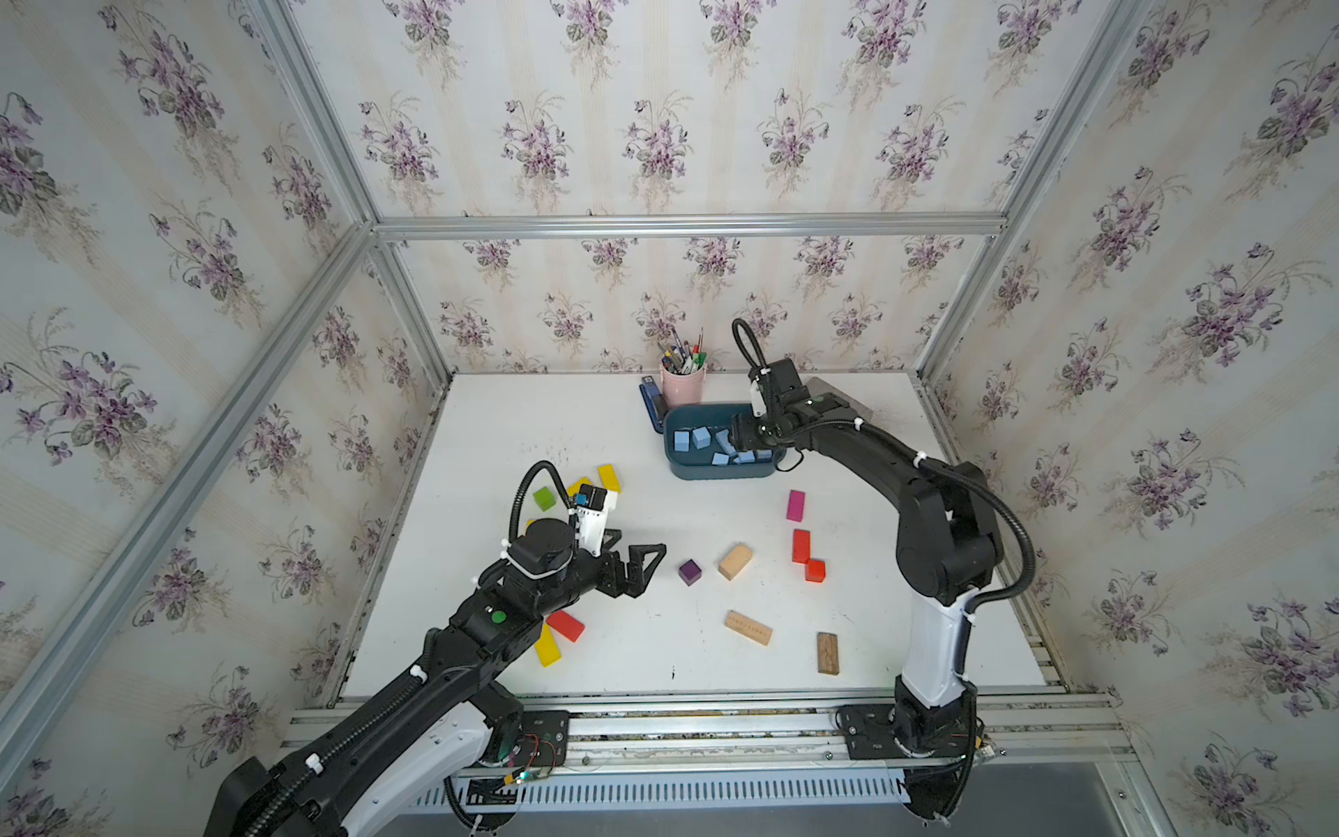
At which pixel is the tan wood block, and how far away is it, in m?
(741, 553), 0.919 m
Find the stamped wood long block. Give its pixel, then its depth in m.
(737, 622), 0.844 m
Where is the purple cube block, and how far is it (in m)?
(689, 571), 0.890 m
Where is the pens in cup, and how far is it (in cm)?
(681, 360), 112.5 cm
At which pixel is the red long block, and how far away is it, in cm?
(800, 537), 95.9 cm
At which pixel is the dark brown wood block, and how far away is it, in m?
(827, 643), 0.826 m
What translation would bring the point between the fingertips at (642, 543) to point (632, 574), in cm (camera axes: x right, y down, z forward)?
-0.8, 1.8, -9.9
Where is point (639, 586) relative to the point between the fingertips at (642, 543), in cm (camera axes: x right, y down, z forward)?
0.1, 3.5, -9.7
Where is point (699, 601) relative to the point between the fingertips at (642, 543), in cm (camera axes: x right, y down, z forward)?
9.2, 12.8, 11.1
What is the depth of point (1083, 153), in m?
0.827
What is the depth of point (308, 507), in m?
0.814
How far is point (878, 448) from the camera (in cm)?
60.2
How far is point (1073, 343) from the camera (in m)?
0.854
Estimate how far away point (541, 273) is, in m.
1.061
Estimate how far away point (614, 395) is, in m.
1.199
